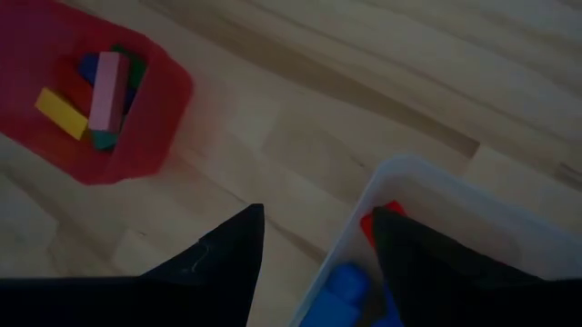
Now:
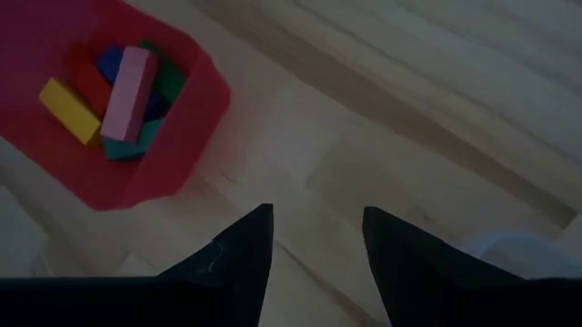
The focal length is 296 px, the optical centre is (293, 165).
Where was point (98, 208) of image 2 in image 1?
[89, 183]
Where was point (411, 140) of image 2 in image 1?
[343, 101]
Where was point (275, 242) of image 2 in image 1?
[242, 201]
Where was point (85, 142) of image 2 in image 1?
[77, 138]
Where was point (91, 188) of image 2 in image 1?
[84, 171]
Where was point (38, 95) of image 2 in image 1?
[35, 104]
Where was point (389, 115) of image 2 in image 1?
[324, 83]
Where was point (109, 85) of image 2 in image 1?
[91, 87]
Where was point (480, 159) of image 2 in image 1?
[400, 109]
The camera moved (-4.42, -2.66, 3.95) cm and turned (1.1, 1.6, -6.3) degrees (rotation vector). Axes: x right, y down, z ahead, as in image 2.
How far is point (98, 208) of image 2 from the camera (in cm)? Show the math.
Same point in image 1: (89, 183)
Lens distortion: small
Without the rotation = (89, 183) rotated by (-1.1, -1.6, 6.3) degrees = (75, 166)
Parallax in y = 166 - 208 = -42 px
Pixels from centre = 166 - 165 = 1 px
Depth = (focal length * move down - pixels from centre * move ahead) / parallax = (296 * (-2.66) - 1 * 3.95) / (-42) = (-787.36 - 3.95) / (-42) = -791.31 / (-42) = 18.8 cm
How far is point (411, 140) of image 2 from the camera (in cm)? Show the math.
Same point in image 1: (343, 101)
Lens distortion: small
Without the rotation = (343, 101) rotated by (-1.1, -1.6, 6.3) degrees = (341, 113)
Parallax in x = 341 - 411 = -70 px
Pixels from centre = 341 - 293 = 48 px
Depth = (focal length * move right - pixels from centre * move ahead) / parallax = (296 * (-4.42) - 48 * 3.95) / (-70) = (-1308.32 - 189.6) / (-70) = -1497.92 / (-70) = 21.4 cm
